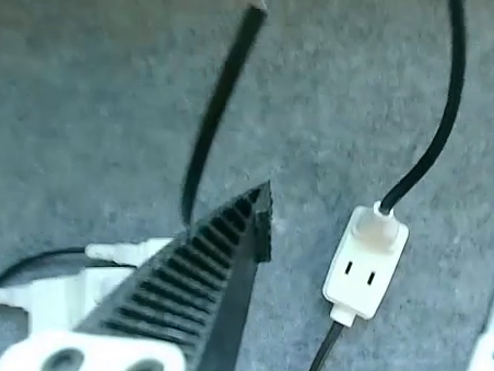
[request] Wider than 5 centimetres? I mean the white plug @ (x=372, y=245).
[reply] No.
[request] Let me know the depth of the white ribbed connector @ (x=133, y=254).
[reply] 26.2 centimetres.
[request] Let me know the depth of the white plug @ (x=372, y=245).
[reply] 24.4 centimetres.
